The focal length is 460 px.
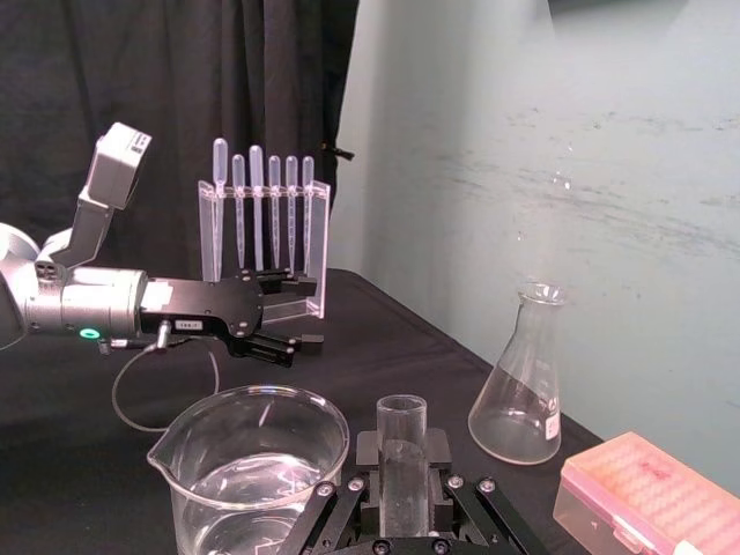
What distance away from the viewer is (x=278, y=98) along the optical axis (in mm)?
871

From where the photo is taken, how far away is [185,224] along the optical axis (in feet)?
3.898

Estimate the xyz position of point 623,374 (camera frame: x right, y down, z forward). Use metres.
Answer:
(0.393, 0.141, 0.712)

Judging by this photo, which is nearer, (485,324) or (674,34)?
(674,34)

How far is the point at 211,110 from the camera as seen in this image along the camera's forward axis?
3.479ft

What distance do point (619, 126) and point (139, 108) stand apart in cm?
102.2

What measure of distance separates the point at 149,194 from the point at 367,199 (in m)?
0.598

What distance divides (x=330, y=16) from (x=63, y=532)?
3.682 ft

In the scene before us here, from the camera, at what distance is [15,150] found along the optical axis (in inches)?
40.65

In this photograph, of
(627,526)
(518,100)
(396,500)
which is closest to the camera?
(396,500)

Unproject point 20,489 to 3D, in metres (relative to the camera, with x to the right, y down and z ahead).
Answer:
(-0.272, 0.158, 0.347)

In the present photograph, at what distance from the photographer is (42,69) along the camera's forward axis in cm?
99.4

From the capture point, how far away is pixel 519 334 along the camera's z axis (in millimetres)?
398

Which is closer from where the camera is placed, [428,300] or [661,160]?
[661,160]

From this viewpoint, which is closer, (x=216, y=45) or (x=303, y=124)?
(x=303, y=124)

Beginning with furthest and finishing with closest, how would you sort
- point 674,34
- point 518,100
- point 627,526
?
point 518,100 > point 674,34 > point 627,526

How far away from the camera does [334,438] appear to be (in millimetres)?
262

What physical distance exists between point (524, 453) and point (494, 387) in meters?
0.062

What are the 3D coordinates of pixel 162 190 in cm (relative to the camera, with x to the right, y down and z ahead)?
(-53.7, -24.0, 114.9)

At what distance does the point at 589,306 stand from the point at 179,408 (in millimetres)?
633

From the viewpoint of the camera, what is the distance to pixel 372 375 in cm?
53.2

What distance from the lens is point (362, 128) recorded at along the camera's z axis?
1358 millimetres

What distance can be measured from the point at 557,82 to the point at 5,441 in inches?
34.09
